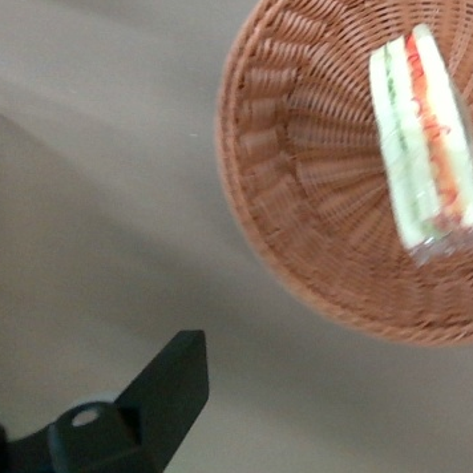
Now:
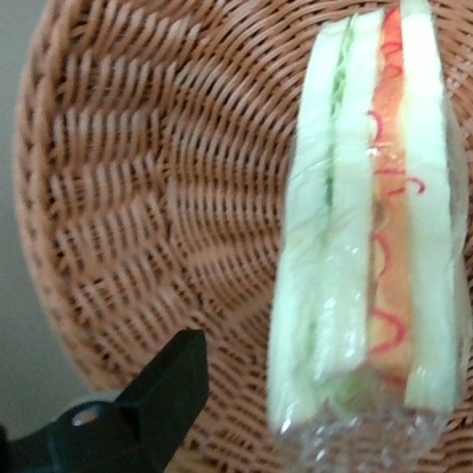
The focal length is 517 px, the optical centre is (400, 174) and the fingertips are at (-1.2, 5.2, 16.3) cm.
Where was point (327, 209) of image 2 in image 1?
[405, 152]
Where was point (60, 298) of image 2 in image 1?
[260, 242]
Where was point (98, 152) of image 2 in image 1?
[259, 156]
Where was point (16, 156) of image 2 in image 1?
[221, 167]
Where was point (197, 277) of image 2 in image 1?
[325, 218]
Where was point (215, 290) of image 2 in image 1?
[338, 224]
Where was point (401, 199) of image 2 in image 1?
[439, 139]
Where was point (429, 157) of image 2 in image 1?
[449, 114]
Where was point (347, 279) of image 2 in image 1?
[424, 179]
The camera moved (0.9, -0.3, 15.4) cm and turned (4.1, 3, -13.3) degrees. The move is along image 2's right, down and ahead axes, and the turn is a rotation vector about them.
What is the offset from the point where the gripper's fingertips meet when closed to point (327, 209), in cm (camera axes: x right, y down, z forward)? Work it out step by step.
In image 1: (405, 152)
Lens distortion: small
With the camera's turn undone = (405, 152) rotated by (-4.1, -3, 13.3) degrees = (379, 187)
Shift in x = 379 - 327 = 52 px
Pixels from centre = 379 - 400 = -21 px
Depth = (focal length * move right - pixels from centre * move ahead) / shift = (517 * 0.9 - (-21) * 15.4) / 52 = (465.3 - (-323.4)) / 52 = 788.7 / 52 = 15.2 cm
Right of the camera = (x - centre x) * depth / focal length = (327 - 400) * 15.2 / 517 = -2.1 cm
Down from the camera = (y - centre y) * depth / focal length = (209 - 174) * 15.2 / 517 = 1.0 cm
Offset = (right, down, depth) - fingertips = (-2.1, 1.0, 15.2) - (-1.2, 5.2, 16.3) = (-0.9, -4.2, -1.1) cm
Would closing now pinch that exact spot? no
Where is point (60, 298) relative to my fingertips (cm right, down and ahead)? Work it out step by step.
In image 1: (260, 242)
Lens distortion: small
With the camera's turn undone = (260, 242) rotated by (-4.1, -3, 13.3) degrees = (213, 243)
Shift in x = 213 - 60 = 153 px
Pixels from centre = 213 - 400 = -187 px
Depth = (focal length * move right - pixels from centre * move ahead) / shift = (517 * 0.9 - (-187) * 15.4) / 153 = (465.3 - (-2879.8)) / 153 = 3345.1 / 153 = 21.9 cm
Right of the camera: about -14.6 cm
Down from the camera: about 5.3 cm
Offset = (right, down, depth) - fingertips = (-14.6, 5.3, 21.9) - (-1.2, 5.2, 16.3) = (-13.4, 0.1, 5.6) cm
Would closing now pinch that exact spot? no
